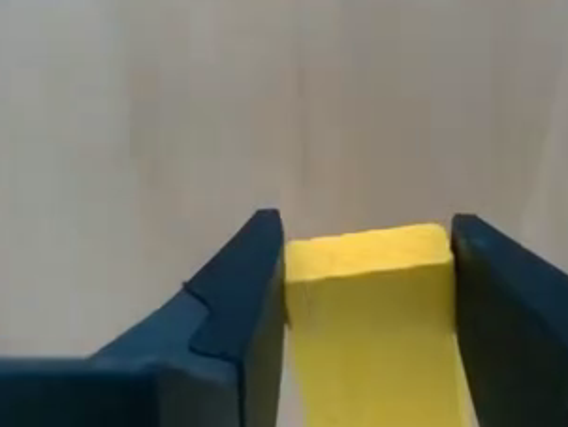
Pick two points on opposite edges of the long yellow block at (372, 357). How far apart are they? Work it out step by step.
Actual size ≈ 2.6 cm
Endpoints: (295, 367), (456, 347)
Apparent size = √((456 − 295)² + (367 − 347)²) = 162 px
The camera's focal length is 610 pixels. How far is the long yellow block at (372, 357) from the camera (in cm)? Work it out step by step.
Distance from the camera = focal length × actual size / apparent size = 610 × 2.6 / 162 = 9.8 cm
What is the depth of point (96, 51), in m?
0.16
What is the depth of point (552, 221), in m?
0.18
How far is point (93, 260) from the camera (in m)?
0.17
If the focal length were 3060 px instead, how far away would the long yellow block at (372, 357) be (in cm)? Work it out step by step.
Distance from the camera = focal length × actual size / apparent size = 3060 × 2.6 / 162 = 49.1 cm
